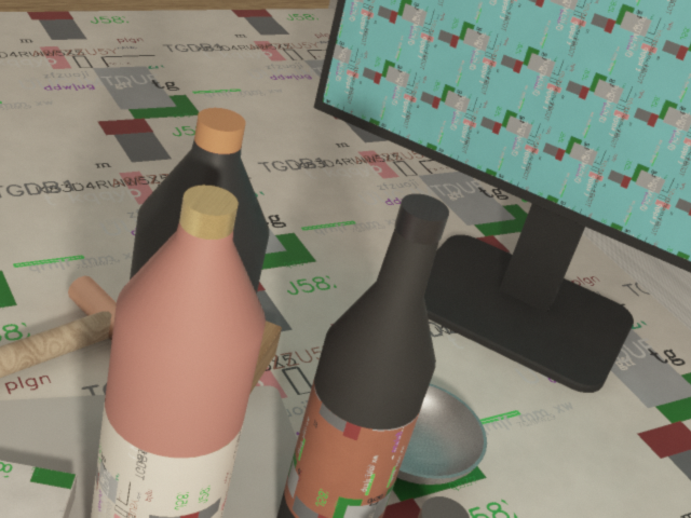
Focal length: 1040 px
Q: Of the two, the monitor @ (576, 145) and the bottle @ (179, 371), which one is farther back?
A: It's the monitor.
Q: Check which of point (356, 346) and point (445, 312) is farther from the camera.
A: It's point (445, 312).
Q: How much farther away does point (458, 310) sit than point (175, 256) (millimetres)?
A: By about 489 mm.
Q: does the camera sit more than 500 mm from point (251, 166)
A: Yes
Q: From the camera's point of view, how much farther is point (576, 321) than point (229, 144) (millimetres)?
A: 452 mm more distance.
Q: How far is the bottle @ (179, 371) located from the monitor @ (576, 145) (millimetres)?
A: Around 539 mm, point to point.
